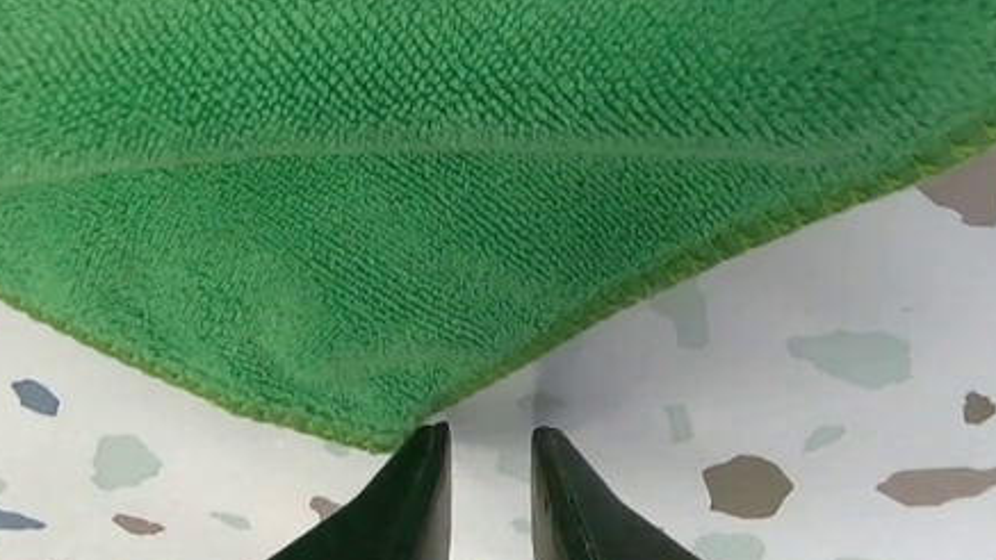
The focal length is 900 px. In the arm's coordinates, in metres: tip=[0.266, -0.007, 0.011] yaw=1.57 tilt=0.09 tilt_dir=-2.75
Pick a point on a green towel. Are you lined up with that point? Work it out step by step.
Green towel: pixel (322, 92)
Spot straight below the gripper: (487, 420)
Error right in the picture ~ -0.018 m
Error up in the picture ~ 0.067 m
Picture right, in the arm's axes = (cos(yaw), sin(yaw)) = (cos(1.57), sin(1.57)) = (0.001, 1.000)
Picture up, in the arm's axes = (-sin(yaw), cos(yaw)) = (-1.000, 0.001)
Move = error right * picture right + error up * picture up = -0.018 * (0.001, 1.000) + 0.067 * (-1.000, 0.001) = (-0.067, -0.018) m
New position = tip + move = (0.266, -0.007) + (-0.067, -0.018) = (0.199, -0.025) m
Distance to move = sqrt((-0.067)**2 + (-0.018)**2) = 0.069 m
Lined up (within 0.02 m)? 0.069 >= 0.02, so no
